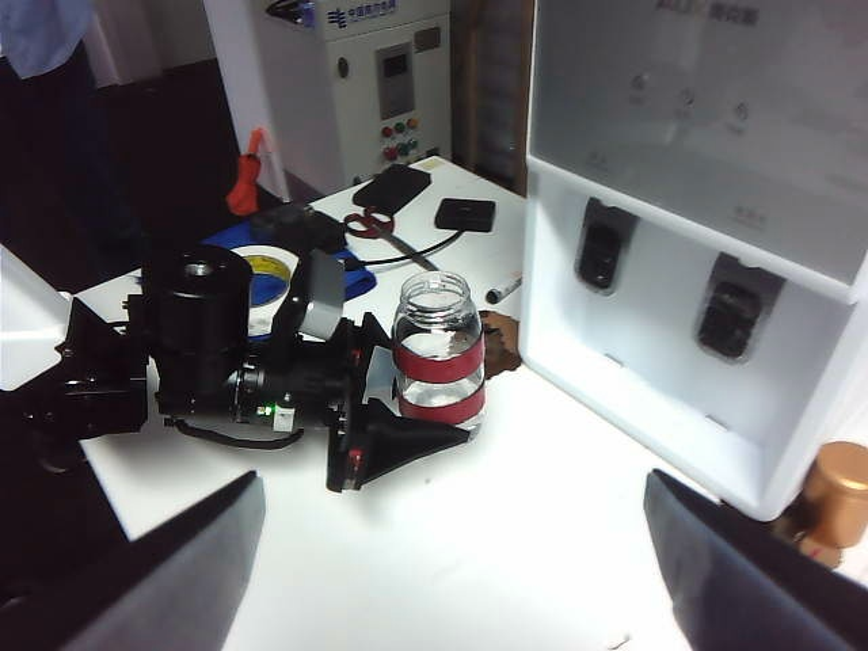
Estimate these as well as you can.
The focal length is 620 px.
Only counting the approach direction, the bottle near (x=438, y=342) is forward of the fingertip plane by 11 inches.
